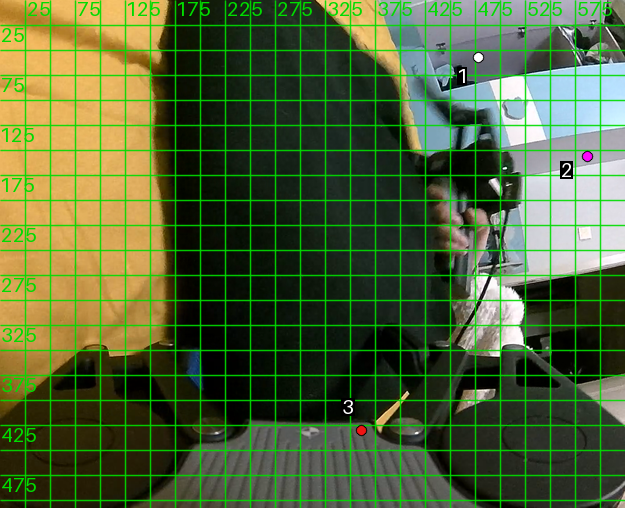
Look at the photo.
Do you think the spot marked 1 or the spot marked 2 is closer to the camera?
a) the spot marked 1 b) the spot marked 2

b)

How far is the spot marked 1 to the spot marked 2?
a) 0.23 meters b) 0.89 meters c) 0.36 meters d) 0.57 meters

b)

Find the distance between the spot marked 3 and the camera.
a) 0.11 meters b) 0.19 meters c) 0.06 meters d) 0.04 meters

c)

